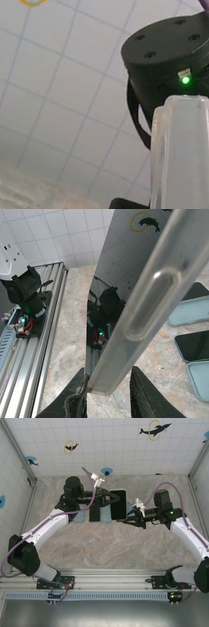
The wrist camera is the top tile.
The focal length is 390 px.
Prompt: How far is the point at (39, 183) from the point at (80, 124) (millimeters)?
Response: It comes to 128 mm.

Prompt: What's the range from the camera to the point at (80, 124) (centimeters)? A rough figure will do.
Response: About 74 cm.

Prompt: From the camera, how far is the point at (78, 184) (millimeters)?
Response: Somewhere near 782 mm.

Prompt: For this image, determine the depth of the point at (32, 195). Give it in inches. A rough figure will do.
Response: The depth is 26 in.

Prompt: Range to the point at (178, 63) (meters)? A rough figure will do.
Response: Approximately 0.22 m.

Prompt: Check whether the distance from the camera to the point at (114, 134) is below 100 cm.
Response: yes

